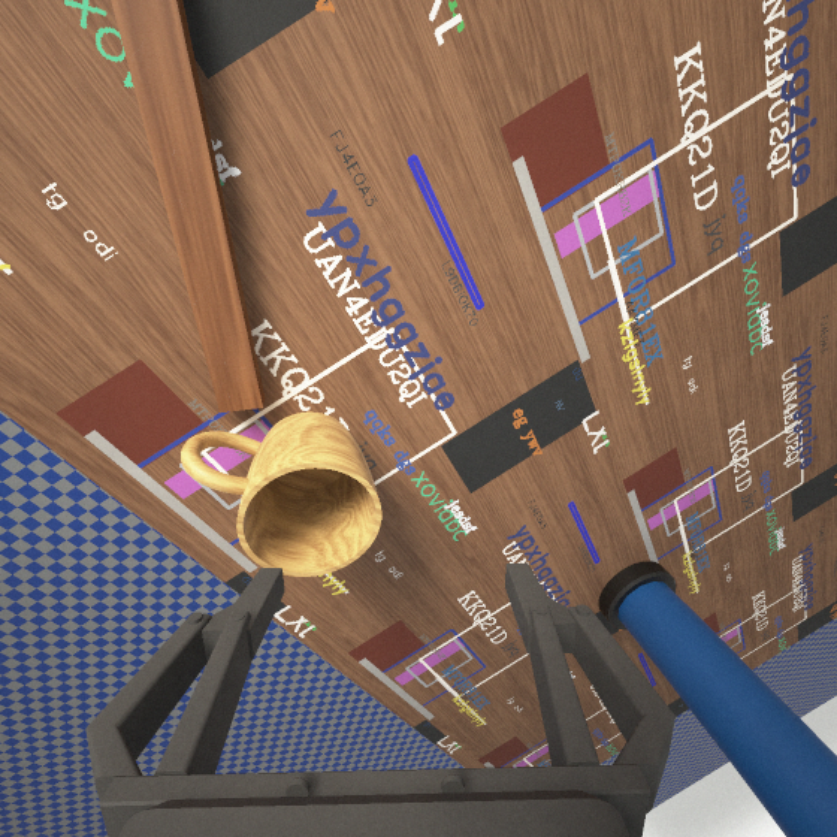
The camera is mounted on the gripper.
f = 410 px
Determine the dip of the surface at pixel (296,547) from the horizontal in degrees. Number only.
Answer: 89
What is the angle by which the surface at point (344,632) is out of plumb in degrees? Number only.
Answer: 90
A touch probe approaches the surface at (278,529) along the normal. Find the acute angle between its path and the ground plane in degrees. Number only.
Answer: 3
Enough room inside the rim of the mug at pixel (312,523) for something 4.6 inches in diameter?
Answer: No
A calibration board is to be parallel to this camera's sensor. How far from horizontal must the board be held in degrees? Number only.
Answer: 29
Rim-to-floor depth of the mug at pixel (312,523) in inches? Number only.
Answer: 3.1
